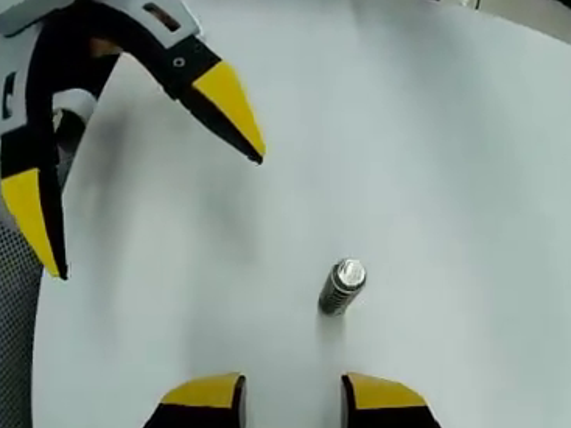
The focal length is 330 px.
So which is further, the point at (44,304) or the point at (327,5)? The point at (327,5)
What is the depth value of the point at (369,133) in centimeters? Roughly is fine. About 24 centimeters
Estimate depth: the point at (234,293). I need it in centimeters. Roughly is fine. About 18 centimeters
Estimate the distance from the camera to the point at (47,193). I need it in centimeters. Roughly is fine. About 11 centimeters
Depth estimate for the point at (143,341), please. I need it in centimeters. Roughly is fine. About 17 centimeters
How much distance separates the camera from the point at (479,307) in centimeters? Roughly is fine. About 17 centimeters
